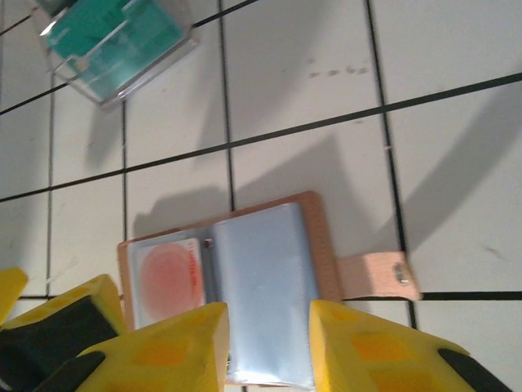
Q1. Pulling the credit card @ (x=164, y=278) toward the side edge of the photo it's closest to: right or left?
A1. Left.

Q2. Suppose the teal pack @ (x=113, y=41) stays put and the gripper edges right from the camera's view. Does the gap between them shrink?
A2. No.

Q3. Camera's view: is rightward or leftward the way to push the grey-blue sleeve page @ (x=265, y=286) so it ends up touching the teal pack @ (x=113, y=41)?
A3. Leftward.

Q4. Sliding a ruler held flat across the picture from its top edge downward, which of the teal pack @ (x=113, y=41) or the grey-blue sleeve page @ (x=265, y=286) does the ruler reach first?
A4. The teal pack.

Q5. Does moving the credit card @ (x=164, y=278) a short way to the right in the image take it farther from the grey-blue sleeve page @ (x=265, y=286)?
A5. No.

